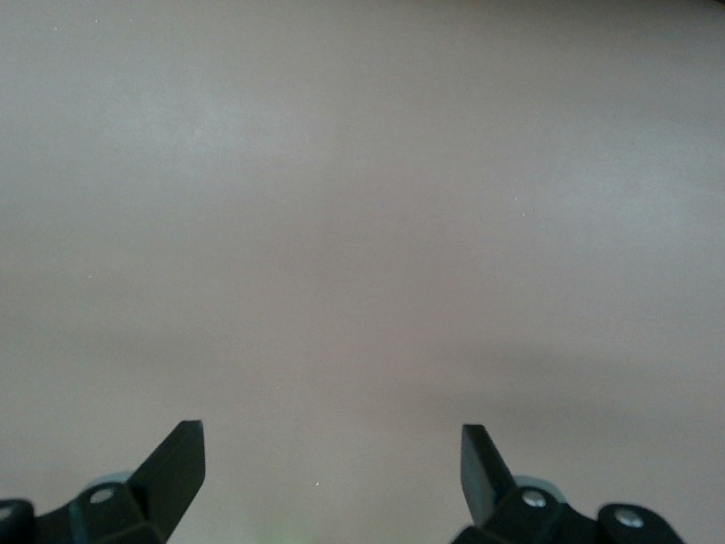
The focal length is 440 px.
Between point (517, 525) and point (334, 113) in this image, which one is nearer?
point (517, 525)

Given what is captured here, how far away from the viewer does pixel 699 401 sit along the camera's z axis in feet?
1.99

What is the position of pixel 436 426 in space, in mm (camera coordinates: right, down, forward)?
(101, 217, 621)

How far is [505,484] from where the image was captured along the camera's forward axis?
0.11m

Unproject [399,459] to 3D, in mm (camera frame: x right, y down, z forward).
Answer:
(49, 267, 629)

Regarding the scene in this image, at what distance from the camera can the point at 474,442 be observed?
0.437 feet

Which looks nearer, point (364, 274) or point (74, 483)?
point (364, 274)

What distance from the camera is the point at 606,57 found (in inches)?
21.61

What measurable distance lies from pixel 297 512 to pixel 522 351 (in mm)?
404

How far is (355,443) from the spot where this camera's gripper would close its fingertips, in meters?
0.50

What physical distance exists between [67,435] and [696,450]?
90.5cm

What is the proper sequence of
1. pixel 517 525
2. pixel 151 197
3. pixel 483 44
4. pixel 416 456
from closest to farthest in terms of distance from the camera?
1. pixel 517 525
2. pixel 483 44
3. pixel 151 197
4. pixel 416 456

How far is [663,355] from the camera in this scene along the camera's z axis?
598 mm

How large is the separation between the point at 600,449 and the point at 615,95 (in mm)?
482

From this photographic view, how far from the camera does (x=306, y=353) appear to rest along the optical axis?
61.2 cm

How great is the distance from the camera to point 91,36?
56.2cm

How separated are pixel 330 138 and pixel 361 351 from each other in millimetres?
290

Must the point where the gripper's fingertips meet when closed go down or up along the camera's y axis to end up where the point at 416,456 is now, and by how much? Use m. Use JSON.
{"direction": "down", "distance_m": 0.202}

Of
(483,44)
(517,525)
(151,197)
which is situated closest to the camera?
(517,525)

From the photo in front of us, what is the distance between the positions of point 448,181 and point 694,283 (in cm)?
36.1

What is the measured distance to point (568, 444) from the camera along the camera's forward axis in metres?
0.62

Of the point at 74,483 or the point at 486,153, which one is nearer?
the point at 486,153

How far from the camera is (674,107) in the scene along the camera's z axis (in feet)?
1.82

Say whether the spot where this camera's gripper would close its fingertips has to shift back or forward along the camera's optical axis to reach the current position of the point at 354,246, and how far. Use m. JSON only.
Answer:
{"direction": "forward", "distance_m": 0.427}

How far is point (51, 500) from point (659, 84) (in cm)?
103.0

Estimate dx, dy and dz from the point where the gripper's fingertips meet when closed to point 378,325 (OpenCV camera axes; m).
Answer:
(0.029, 0.012, 0.440)

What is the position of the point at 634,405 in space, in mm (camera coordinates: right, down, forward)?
(378, 184, 608)
